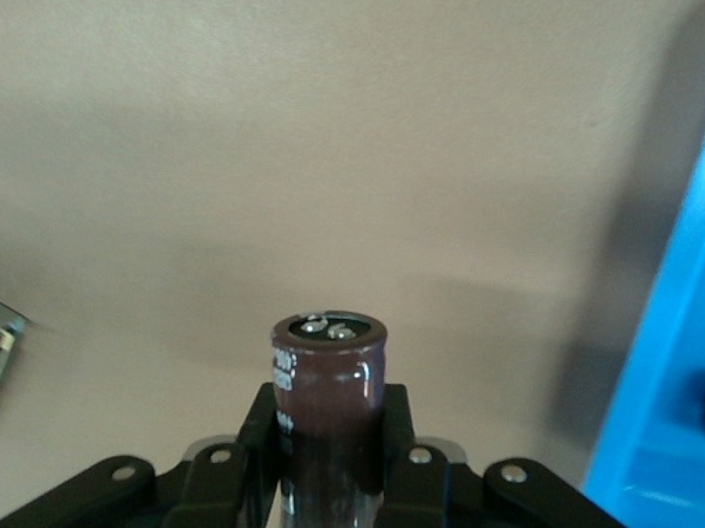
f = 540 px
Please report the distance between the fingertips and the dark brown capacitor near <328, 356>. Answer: About 52 millimetres straight-line.
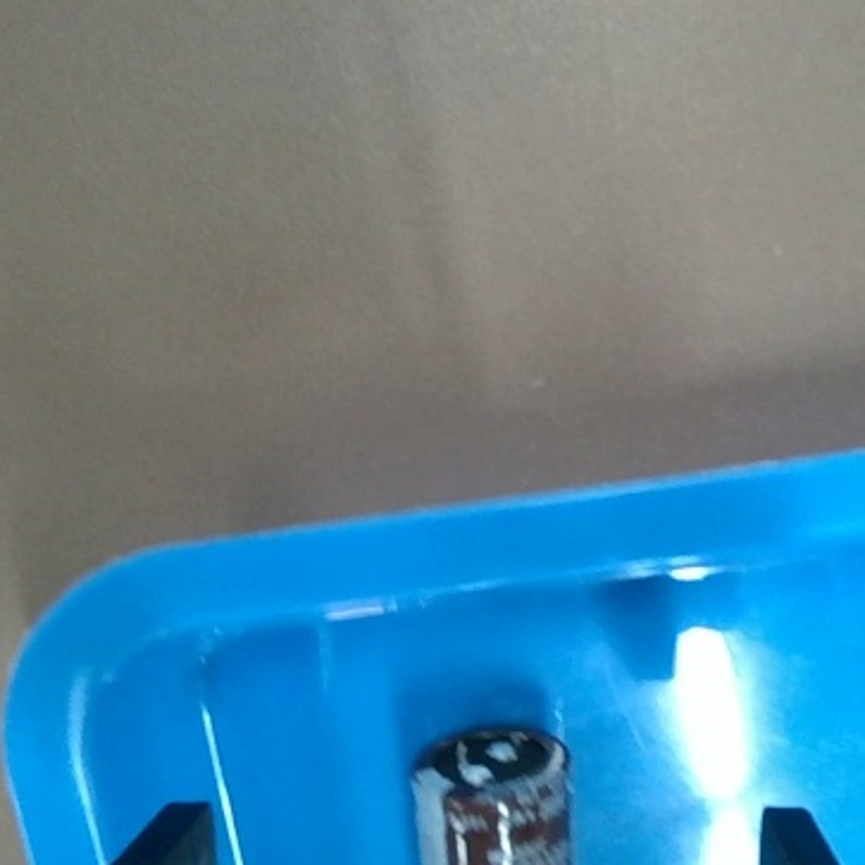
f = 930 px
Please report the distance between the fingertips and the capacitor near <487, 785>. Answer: About 12 millimetres straight-line.
